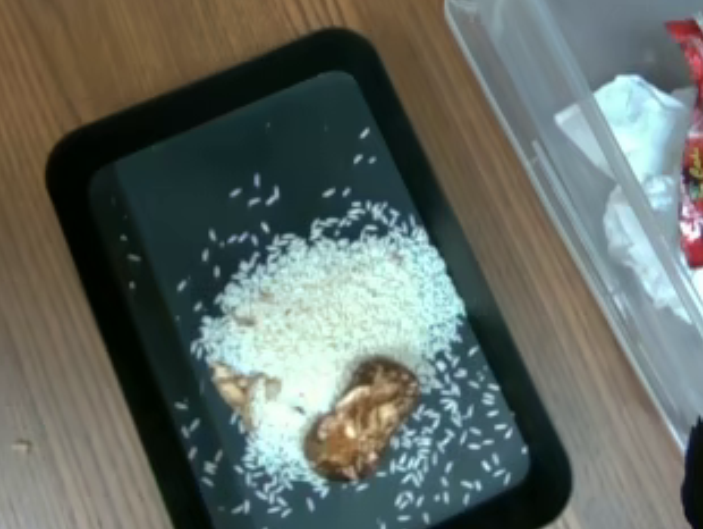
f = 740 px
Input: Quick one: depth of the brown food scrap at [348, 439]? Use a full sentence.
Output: In camera coordinates, the brown food scrap at [348, 439] has a depth of 380 millimeters.
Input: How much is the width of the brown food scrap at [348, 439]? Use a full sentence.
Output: Width-wise, the brown food scrap at [348, 439] comes in at 33 millimeters.
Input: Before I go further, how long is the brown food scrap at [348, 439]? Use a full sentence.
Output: A ruler laid along the brown food scrap at [348, 439] would read about 68 millimeters.
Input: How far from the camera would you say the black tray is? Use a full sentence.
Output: Seen from the camera, the black tray lies at a depth of 423 millimeters.
